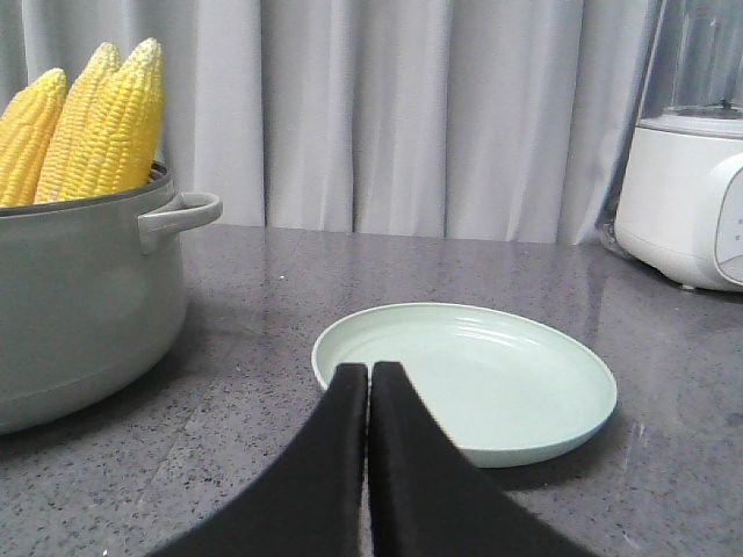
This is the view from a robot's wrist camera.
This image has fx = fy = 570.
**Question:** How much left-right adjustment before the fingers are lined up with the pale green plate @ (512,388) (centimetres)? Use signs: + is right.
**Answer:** +9.5

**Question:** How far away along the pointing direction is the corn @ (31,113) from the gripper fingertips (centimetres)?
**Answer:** 34.4

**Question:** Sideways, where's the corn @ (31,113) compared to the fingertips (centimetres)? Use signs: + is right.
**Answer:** -25.5

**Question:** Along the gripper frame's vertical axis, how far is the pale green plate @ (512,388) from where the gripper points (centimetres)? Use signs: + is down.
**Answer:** +15.2

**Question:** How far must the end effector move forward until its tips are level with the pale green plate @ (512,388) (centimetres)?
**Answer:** 23.6

